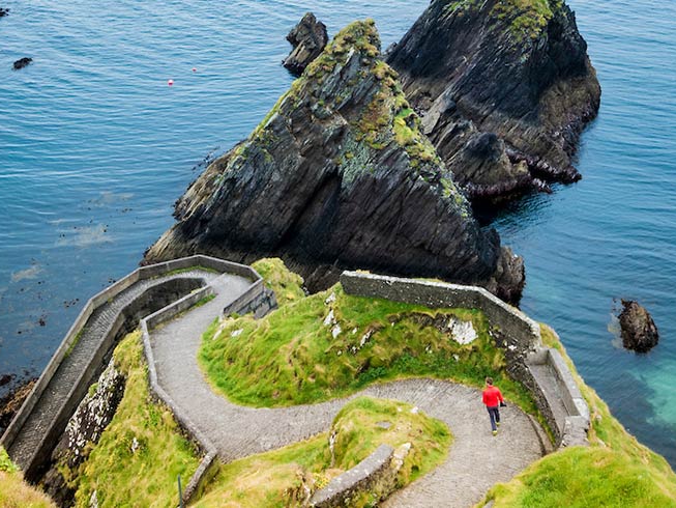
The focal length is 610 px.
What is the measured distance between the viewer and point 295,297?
1796 inches

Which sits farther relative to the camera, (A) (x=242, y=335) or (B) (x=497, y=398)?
(A) (x=242, y=335)

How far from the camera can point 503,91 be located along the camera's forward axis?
2921 inches

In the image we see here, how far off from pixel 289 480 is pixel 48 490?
19.8 metres

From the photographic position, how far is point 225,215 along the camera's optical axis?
2075 inches

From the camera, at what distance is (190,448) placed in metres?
26.0

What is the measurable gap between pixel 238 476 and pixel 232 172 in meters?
33.6

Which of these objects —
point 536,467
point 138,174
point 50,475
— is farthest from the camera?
point 138,174

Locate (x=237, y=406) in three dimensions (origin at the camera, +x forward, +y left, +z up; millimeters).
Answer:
(28926, 4749, -7219)

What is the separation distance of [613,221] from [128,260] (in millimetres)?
47063

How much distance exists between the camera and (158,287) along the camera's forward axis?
45.4m

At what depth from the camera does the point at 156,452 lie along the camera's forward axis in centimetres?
2726

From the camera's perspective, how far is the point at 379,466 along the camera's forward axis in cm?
1850

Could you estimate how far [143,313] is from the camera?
4488 cm

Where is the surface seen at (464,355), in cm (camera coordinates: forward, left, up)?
(2668, -548, -438)

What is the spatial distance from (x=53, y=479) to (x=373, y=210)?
96.9ft

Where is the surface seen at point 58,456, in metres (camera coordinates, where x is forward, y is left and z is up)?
(34.12, 15.64, -11.33)

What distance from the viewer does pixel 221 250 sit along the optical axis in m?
53.2

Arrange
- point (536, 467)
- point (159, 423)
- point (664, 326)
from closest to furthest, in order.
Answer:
point (536, 467) → point (159, 423) → point (664, 326)

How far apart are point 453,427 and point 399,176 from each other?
28.7 m

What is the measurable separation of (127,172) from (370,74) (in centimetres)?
3545

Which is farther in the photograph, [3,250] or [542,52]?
[542,52]

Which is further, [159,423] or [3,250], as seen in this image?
[3,250]
